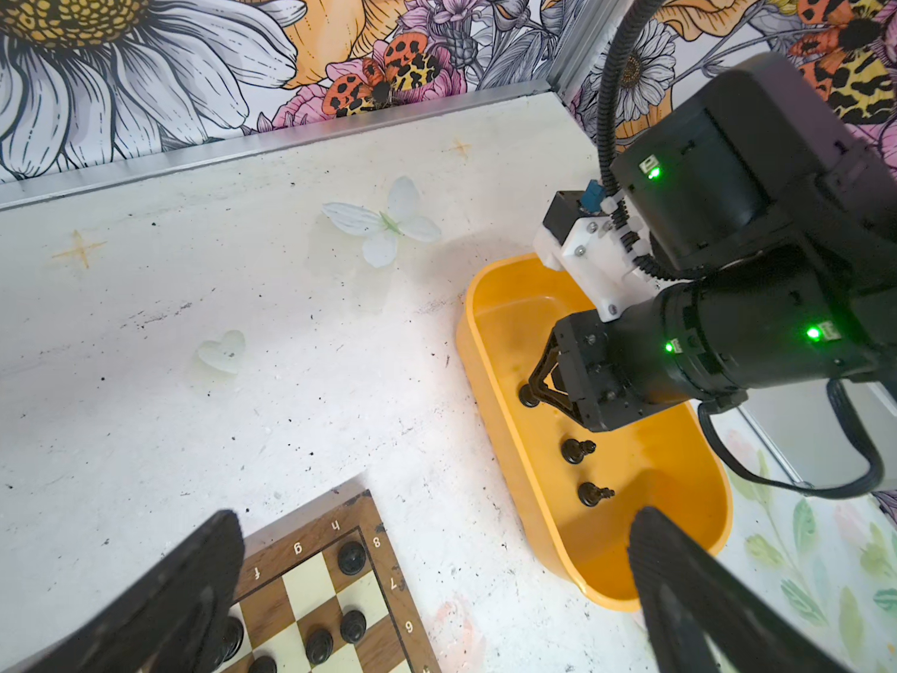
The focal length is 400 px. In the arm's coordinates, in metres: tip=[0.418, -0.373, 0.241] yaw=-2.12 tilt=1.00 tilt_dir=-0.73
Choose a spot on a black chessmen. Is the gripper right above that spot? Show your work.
Black chessmen: pixel (352, 555)
Where the gripper would land: (355, 545)
Error right in the picture ≈ -0.001 m
Error up in the picture ≈ -0.005 m
Picture right, in the arm's axes = (cos(yaw), sin(yaw)) = (cos(-2.12), sin(-2.12)) = (-0.522, -0.853)
Picture up, in the arm's axes = (-sin(yaw), cos(yaw)) = (0.853, -0.522)
Move = error right × picture right + error up × picture up = -0.001 × (-0.522, -0.853) + (-0.005) × (0.853, -0.522) = (-0.004, 0.003) m
New position = tip + move = (0.418, -0.373) + (-0.004, 0.003) = (0.414, -0.370) m
Length of the move = √((-0.004)² + 0.003²) = 0.005 m
Lined up (within 0.02 m)? 0.005 < 0.02, so yes
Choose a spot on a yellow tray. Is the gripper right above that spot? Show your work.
Yellow tray: pixel (660, 469)
Where the gripper would land: (355, 545)
Error right in the picture ≈ 0.266 m
Error up in the picture ≈ 0.052 m
Picture right, in the arm's axes = (cos(yaw), sin(yaw)) = (cos(-2.12), sin(-2.12)) = (-0.522, -0.853)
Picture up, in the arm's axes = (-sin(yaw), cos(yaw)) = (0.853, -0.522)
Move = error right × picture right + error up × picture up = 0.266 × (-0.522, -0.853) + 0.052 × (0.853, -0.522) = (-0.094, -0.254) m
New position = tip + move = (0.418, -0.373) + (-0.094, -0.254) = (0.324, -0.627) m
Length of the move = √((-0.094)² + (-0.254)²) = 0.271 m
Lined up (within 0.02 m)? 0.271 ≥ 0.02, so no
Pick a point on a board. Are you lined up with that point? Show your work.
Board: pixel (296, 592)
Where the gripper would land: (355, 545)
Error right in the picture ≈ -0.033 m
Error up in the picture ≈ -0.024 m
Picture right, in the arm's axes = (cos(yaw), sin(yaw)) = (cos(-2.12), sin(-2.12)) = (-0.522, -0.853)
Picture up, in the arm's axes = (-sin(yaw), cos(yaw)) = (0.853, -0.522)
Move = error right × picture right + error up × picture up = -0.033 × (-0.522, -0.853) + (-0.024) × (0.853, -0.522) = (-0.003, 0.041) m
New position = tip + move = (0.418, -0.373) + (-0.003, 0.041) = (0.415, -0.332) m
Length of the move = √((-0.003)² + 0.041²) = 0.041 m
Lined up (within 0.02 m)? 0.041 ≥ 0.02, so no
